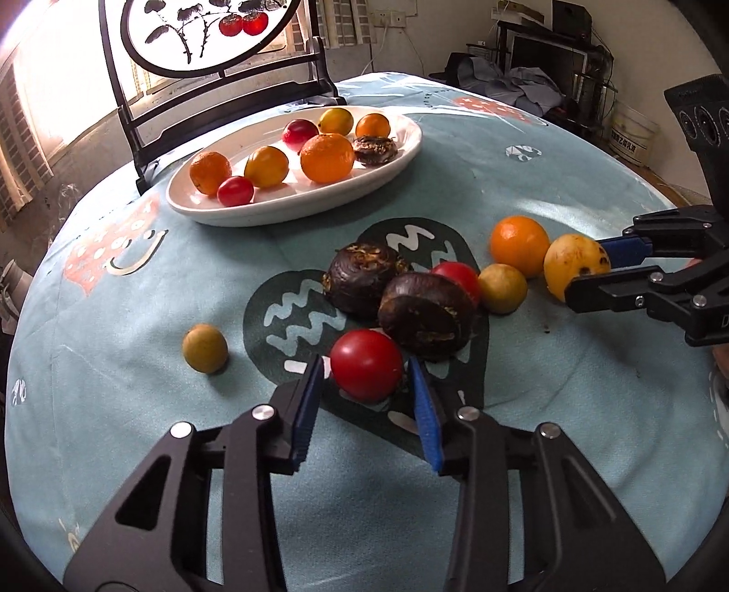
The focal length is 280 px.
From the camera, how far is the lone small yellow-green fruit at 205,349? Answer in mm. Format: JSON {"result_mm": 120}
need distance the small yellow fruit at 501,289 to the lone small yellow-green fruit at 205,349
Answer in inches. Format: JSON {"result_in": 6.0}
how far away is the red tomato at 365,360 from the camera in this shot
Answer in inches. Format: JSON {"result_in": 4.1}
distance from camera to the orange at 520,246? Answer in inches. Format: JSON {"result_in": 5.4}
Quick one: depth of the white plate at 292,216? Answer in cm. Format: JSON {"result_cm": 17.6}
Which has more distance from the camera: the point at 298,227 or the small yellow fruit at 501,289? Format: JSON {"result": "point at 298,227"}
